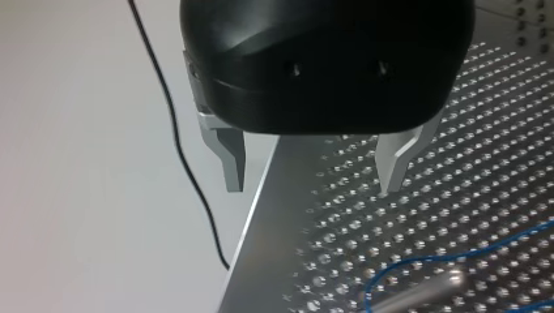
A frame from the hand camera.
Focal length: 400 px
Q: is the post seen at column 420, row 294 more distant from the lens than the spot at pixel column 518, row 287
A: No.
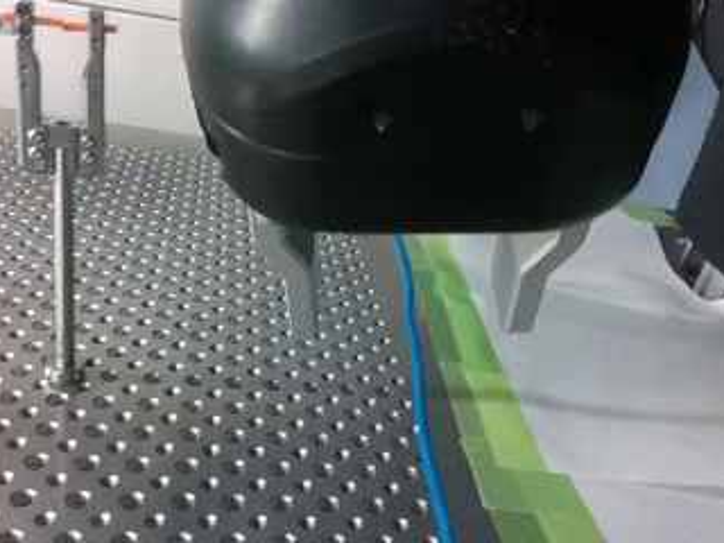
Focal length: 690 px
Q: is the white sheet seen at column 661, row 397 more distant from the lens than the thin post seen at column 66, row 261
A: Yes.
